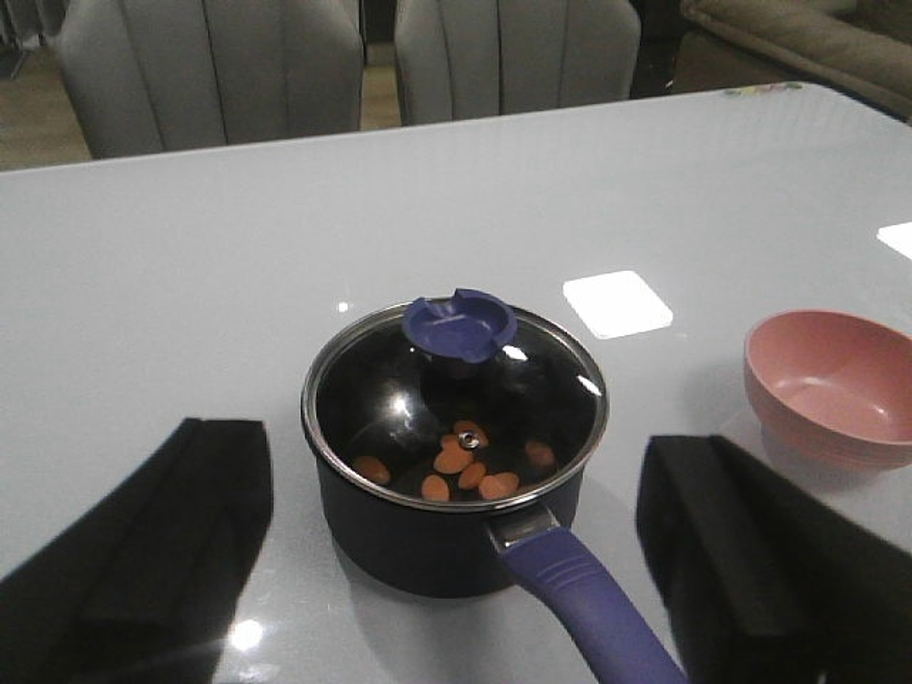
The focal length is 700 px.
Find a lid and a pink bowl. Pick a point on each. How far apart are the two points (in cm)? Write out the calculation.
Lid: pixel (466, 356), depth ~ 35.7 cm
Pink bowl: pixel (828, 374), depth ~ 51.3 cm
Gap in the image plane ~ 26.6 cm
Depth gap = 51.3 - 35.7 = 15.6 cm
Distance = sqrt(gap in the image plane**2 + depth gap**2) = sqrt(26.6**2 + 15.6**2) = 30.8 cm
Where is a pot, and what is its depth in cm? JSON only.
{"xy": [502, 398], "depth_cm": 38.7}
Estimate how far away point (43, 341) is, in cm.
56.2
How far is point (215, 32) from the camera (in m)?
1.22
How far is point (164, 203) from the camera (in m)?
0.74
